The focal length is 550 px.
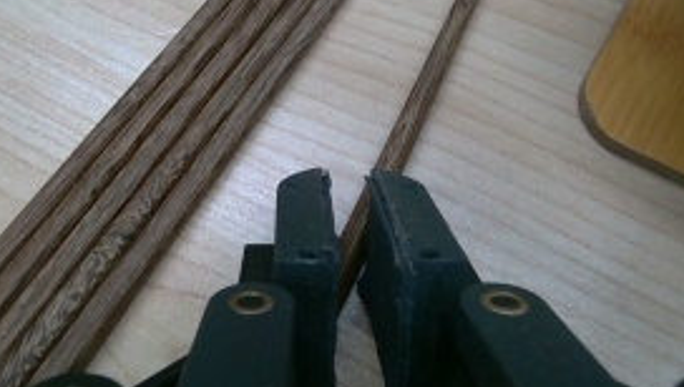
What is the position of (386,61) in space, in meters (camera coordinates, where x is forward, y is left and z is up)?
(0.132, -0.010, 0.032)

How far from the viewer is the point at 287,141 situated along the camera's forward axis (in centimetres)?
12.4

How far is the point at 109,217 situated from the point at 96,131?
2.1cm

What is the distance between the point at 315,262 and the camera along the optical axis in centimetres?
7.4

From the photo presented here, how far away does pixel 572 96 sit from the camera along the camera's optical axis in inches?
5.07

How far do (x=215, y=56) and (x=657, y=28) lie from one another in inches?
4.08

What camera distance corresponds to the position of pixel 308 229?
0.263 ft

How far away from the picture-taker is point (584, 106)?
0.13m

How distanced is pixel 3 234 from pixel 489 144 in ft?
0.35

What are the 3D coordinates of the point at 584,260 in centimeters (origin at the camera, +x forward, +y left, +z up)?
(11.5, -4.9, -1.4)

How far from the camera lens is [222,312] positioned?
2.58 inches

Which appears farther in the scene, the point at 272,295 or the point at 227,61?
the point at 227,61

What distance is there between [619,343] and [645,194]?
0.03 meters

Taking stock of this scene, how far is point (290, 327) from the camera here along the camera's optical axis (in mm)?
64

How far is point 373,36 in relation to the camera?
0.440 ft

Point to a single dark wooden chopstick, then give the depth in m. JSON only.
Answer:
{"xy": [443, 56], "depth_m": 0.131}

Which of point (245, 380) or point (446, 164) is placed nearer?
point (245, 380)

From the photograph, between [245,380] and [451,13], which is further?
[451,13]
